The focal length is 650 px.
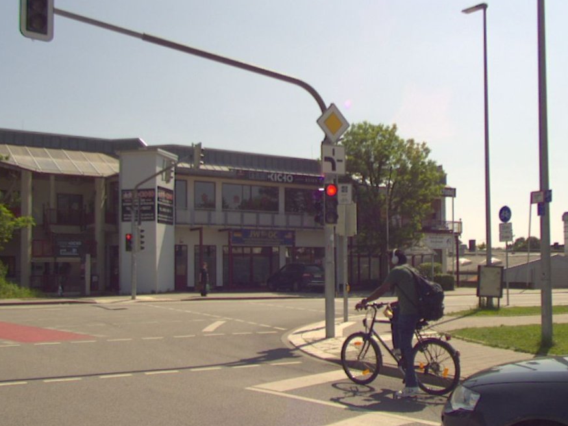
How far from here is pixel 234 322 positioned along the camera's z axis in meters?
17.0

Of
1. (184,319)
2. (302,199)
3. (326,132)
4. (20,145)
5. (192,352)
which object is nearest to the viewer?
(192,352)

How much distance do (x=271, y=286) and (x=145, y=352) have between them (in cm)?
2958

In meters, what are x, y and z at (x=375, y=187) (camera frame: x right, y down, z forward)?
(6.49, -1.71, 46.13)

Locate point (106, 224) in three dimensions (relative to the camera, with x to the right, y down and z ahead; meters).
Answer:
(-10.35, 0.67, 37.91)

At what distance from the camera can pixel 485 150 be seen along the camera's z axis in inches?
766

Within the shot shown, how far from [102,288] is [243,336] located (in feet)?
82.8

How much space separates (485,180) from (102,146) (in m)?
27.9

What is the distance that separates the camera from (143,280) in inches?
1386

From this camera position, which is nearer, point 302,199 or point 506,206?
point 506,206

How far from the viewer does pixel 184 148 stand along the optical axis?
4055 cm

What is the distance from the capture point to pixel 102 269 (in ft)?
122

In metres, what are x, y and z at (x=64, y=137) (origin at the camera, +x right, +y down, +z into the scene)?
(-13.36, -4.40, 39.75)

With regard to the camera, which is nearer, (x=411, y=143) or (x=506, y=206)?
(x=506, y=206)

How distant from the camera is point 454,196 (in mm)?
45462

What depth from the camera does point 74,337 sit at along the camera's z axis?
13.0 metres

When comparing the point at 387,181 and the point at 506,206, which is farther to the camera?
the point at 387,181

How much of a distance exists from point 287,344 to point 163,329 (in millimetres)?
3861

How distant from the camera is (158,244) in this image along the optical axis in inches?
1400

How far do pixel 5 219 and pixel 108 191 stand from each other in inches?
457

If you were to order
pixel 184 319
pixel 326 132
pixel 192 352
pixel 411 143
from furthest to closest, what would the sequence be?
pixel 411 143 → pixel 184 319 → pixel 326 132 → pixel 192 352

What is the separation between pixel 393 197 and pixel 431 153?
15.6 ft

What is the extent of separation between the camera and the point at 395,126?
43.9m
